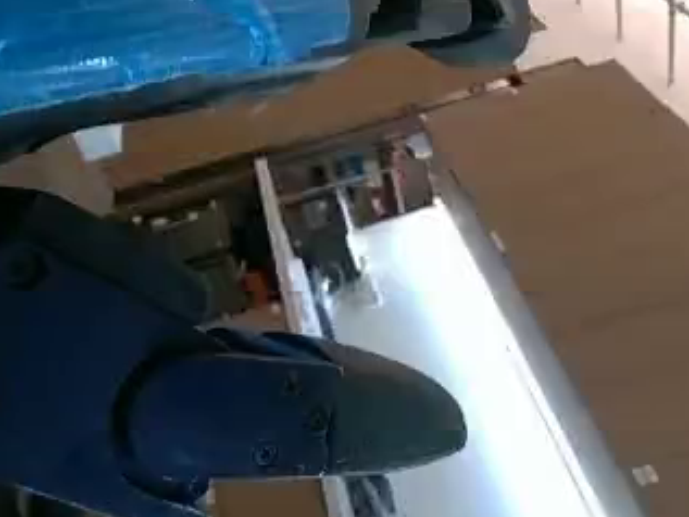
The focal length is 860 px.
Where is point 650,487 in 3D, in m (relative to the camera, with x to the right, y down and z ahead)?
(0.760, 0.568, 2.106)

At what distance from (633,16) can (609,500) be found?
117.13 inches

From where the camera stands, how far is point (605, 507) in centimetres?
227.0

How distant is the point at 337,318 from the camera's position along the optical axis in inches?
128.83

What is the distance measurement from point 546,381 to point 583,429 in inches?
10.59

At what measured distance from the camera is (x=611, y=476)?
2216mm

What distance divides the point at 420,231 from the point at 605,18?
1.929 metres

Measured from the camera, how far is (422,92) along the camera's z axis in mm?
3844

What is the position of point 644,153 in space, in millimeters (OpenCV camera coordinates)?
(1138, -401, 3187)

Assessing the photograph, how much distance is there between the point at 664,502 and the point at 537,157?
159.3cm

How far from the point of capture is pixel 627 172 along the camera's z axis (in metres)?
3.115

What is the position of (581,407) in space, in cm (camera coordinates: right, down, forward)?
(65.7, 41.2, 236.0)

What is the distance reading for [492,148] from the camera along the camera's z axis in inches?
135.21

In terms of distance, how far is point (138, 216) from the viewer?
3623 mm

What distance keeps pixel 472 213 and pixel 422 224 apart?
46.2 centimetres

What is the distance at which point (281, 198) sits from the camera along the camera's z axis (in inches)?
146.05

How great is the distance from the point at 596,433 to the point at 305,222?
5.504 feet

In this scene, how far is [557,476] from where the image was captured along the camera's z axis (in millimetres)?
2542
